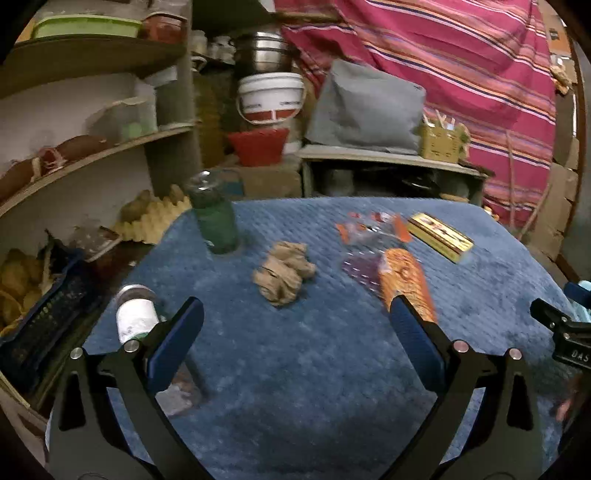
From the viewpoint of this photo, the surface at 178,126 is 23.9 in away.
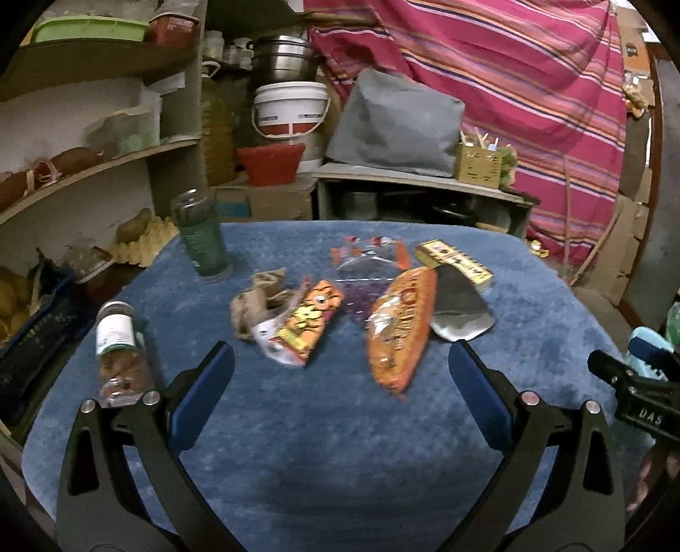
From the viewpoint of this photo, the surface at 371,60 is 33.0 in away.
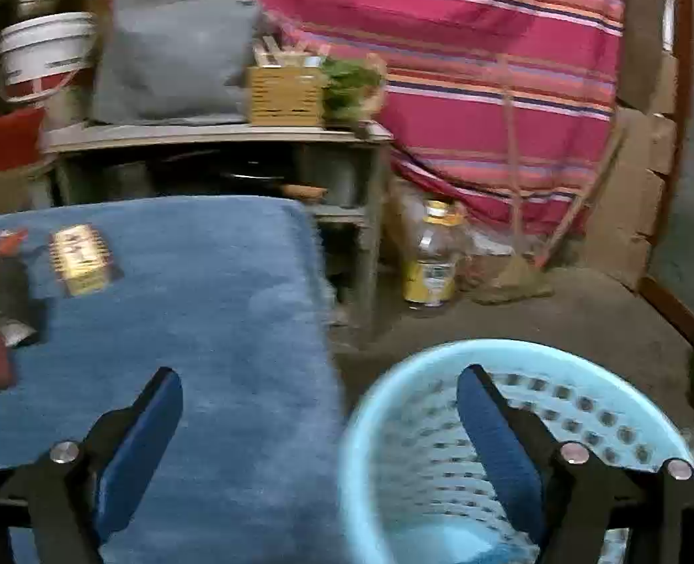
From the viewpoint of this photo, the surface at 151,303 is 12.6 in away.
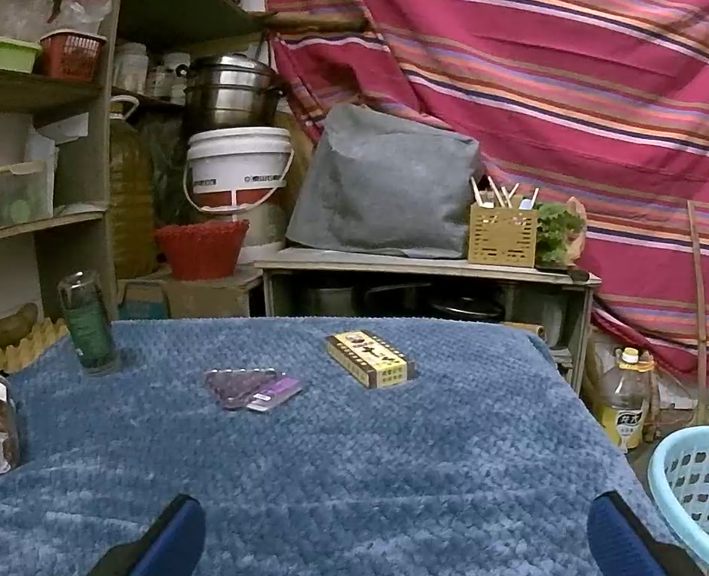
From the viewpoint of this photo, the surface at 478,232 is 39.3 in away.
